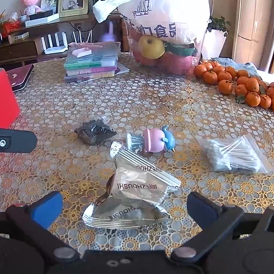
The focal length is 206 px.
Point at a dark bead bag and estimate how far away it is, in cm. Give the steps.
Location: (95, 132)
Edge pixels: (83, 141), (105, 124)
Size in the image = √((105 − 83)² + (141 − 124)²) = 28 px
Real size ≈ 4.4 cm
Depth = focal length × real size / size in the image = 206 × 4.4 / 28 = 32.4 cm
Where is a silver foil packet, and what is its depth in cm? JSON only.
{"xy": [133, 194], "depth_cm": 20.6}
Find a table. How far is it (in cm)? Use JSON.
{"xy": [199, 101], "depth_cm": 39.9}
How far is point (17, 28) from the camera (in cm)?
161.2
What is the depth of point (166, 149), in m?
0.29
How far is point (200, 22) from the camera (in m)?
0.39
